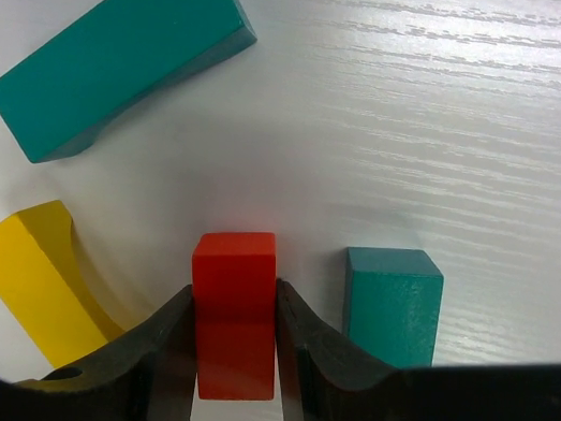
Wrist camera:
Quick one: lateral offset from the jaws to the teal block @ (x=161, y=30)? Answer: left 1.9 cm
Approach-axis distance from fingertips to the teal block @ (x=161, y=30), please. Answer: roughly 3.1 cm
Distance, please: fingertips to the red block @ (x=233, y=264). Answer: roughly 2.3 cm
